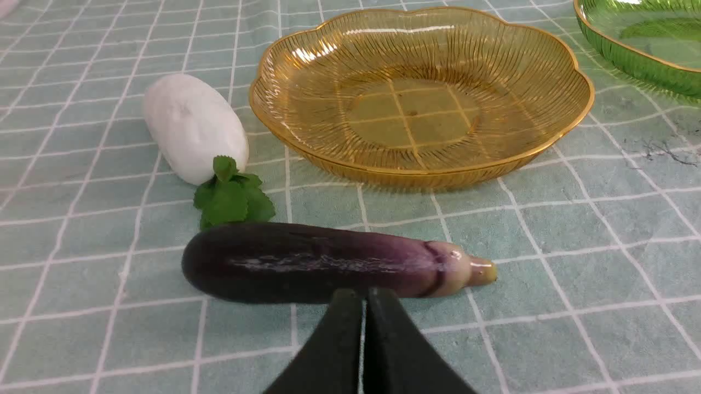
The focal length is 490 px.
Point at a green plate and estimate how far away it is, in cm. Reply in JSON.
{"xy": [643, 32], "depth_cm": 48.8}
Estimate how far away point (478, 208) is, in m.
0.31
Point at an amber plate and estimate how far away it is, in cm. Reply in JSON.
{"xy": [419, 99], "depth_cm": 41.6}
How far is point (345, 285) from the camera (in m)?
0.24
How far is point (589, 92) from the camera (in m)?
0.34
